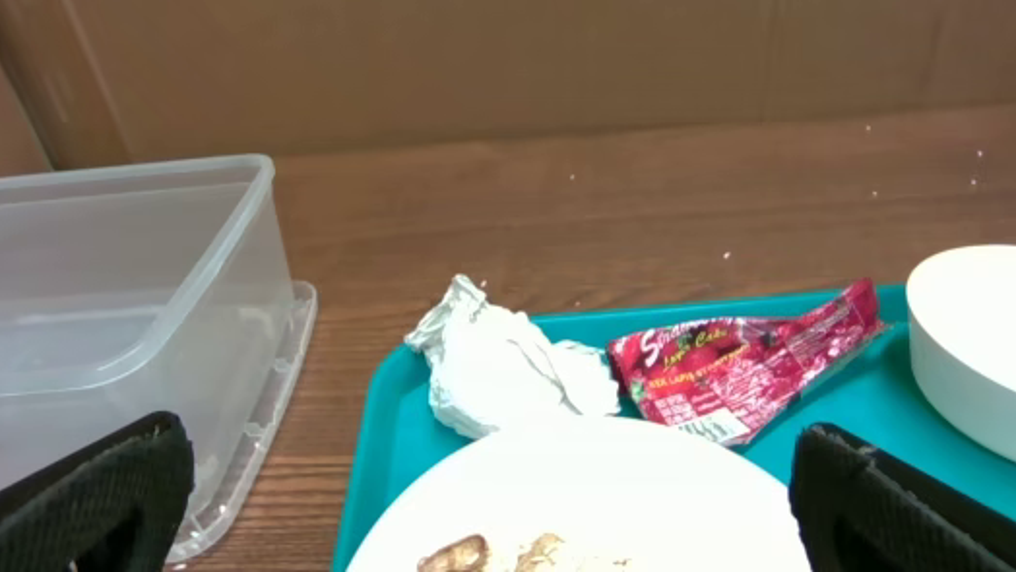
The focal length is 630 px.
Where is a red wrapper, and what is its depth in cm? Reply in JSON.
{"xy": [714, 375], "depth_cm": 30.3}
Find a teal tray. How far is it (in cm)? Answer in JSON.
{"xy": [869, 398], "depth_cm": 29.9}
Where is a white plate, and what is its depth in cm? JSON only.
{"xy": [615, 483], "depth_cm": 25.6}
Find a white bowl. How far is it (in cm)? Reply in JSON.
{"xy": [1011, 303], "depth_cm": 27.6}
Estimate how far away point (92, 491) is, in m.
0.072
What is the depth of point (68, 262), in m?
0.405
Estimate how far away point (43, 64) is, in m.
0.618
